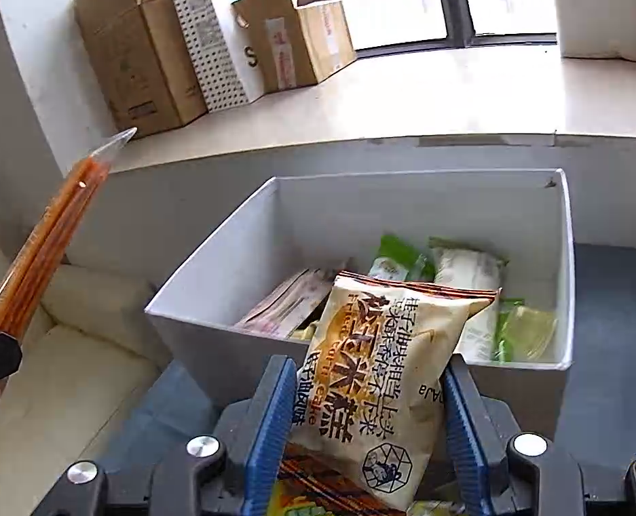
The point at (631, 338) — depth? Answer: roughly 274 millimetres
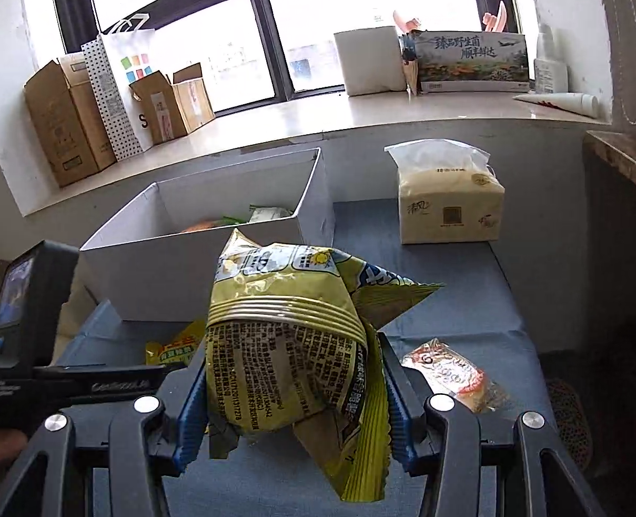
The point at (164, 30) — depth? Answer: roughly 838 millimetres
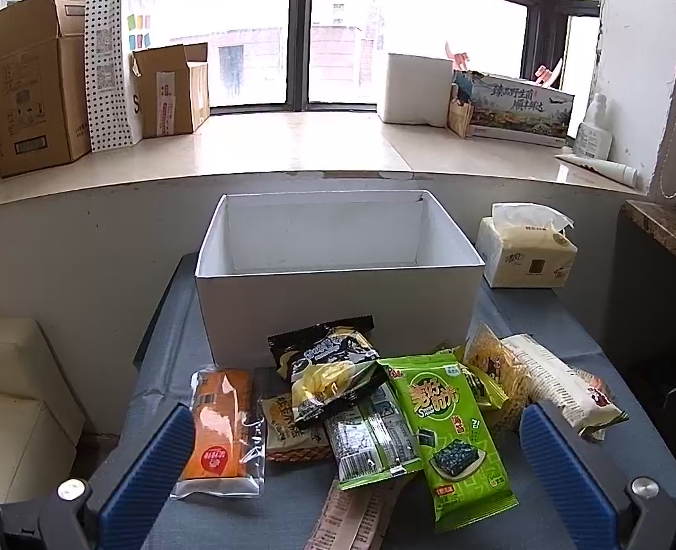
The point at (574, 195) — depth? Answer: roughly 637 millimetres
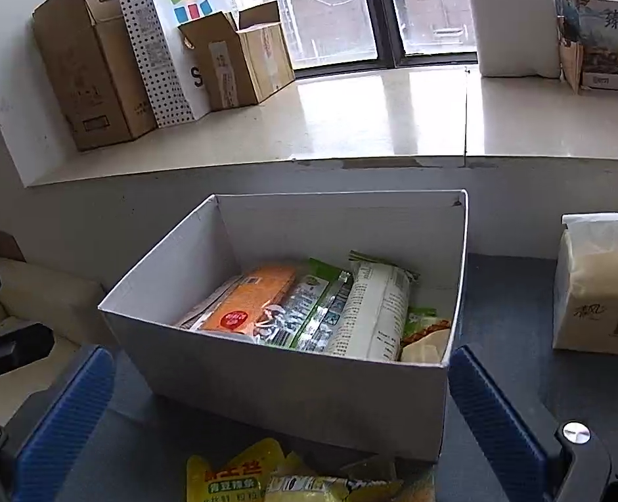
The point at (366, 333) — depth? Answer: roughly 319 millimetres
